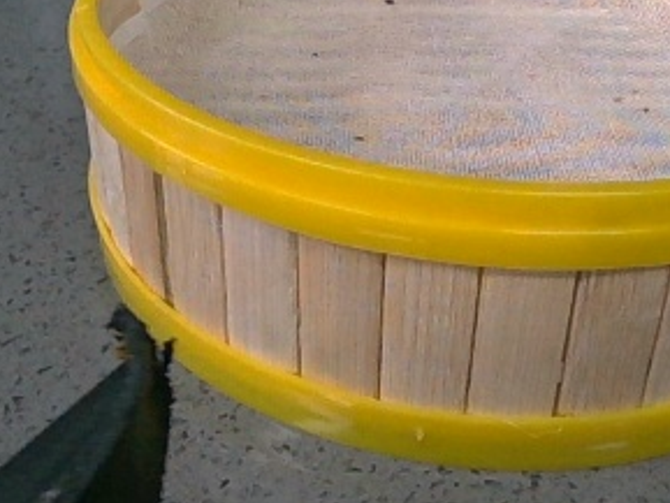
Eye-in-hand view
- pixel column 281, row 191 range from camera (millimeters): 170
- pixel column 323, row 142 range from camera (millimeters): 248
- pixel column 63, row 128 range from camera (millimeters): 311
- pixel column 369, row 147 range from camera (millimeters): 249
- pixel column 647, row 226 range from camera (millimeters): 161
